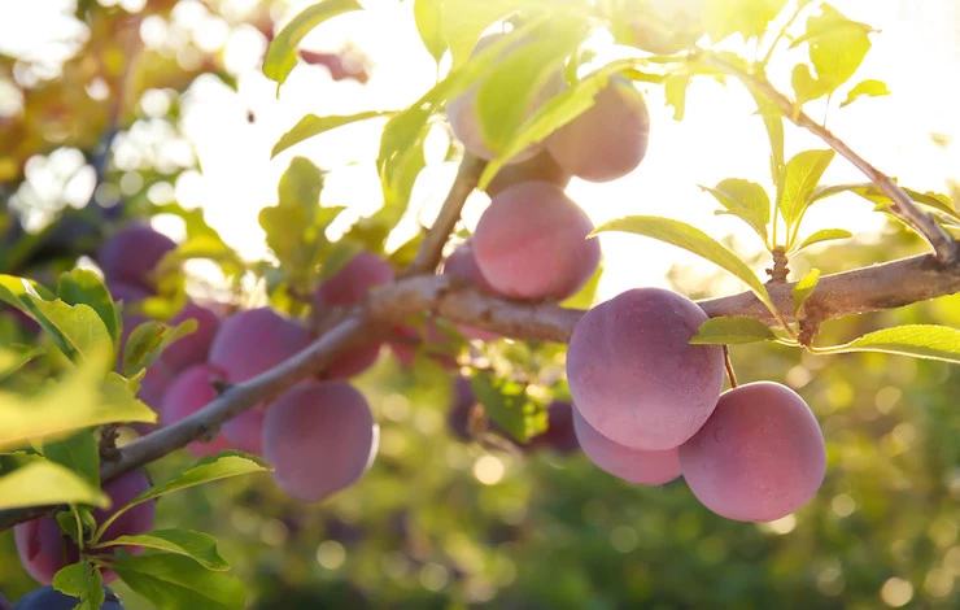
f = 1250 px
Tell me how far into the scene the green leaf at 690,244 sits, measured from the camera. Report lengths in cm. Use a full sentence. From the lens, the green leaf at 690,244 is about 37.6 centimetres away.
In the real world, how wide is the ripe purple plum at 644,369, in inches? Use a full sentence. To grasp the ripe purple plum at 644,369, the gripper must open about 1.9 inches.
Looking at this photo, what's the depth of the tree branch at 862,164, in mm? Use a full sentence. Seen from the camera, the tree branch at 862,164 lies at a depth of 351 millimetres.
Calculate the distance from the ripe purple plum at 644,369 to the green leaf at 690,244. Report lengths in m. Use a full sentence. Going straight from the ripe purple plum at 644,369 to the green leaf at 690,244 covers 0.043 metres.
